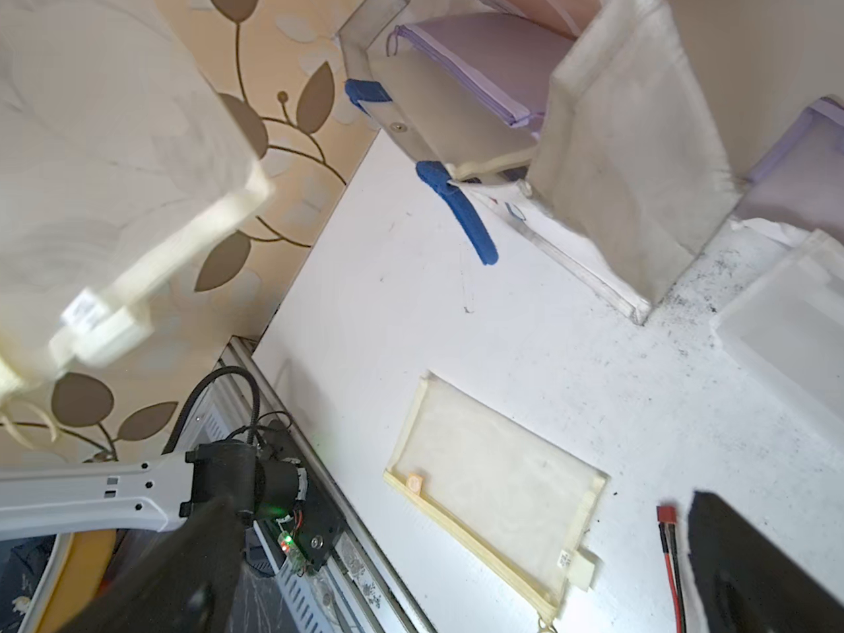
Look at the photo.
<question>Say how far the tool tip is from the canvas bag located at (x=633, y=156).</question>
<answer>0.284 m</answer>
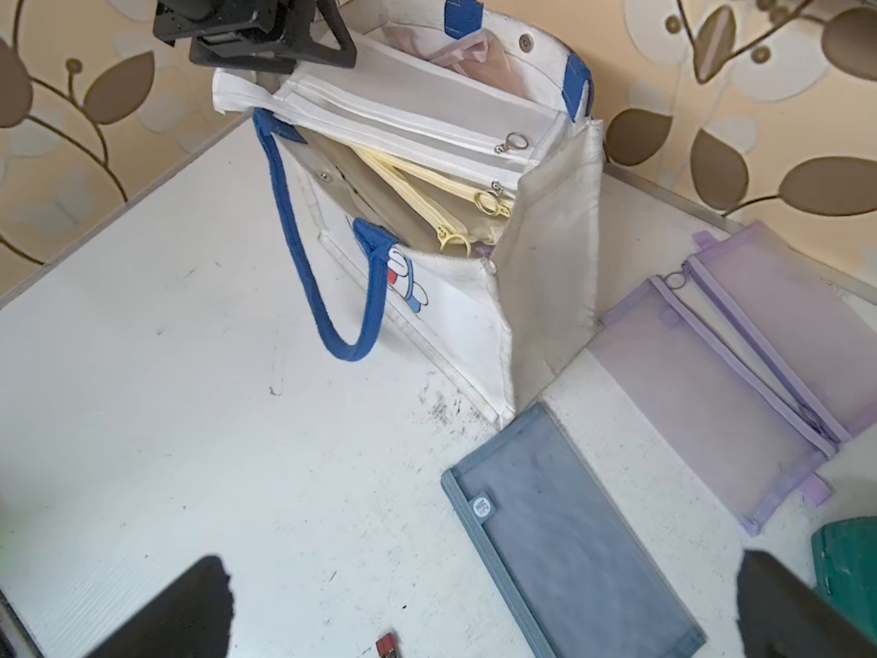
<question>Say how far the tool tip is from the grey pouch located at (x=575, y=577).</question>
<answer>0.378 m</answer>
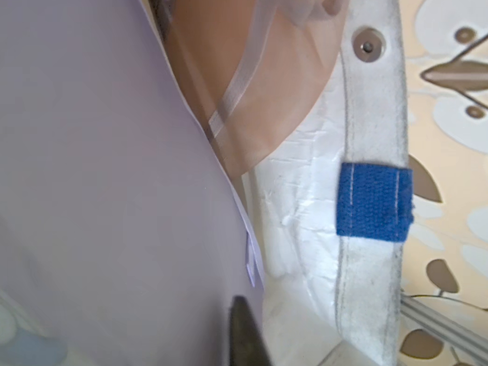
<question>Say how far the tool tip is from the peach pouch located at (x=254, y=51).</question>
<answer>0.107 m</answer>
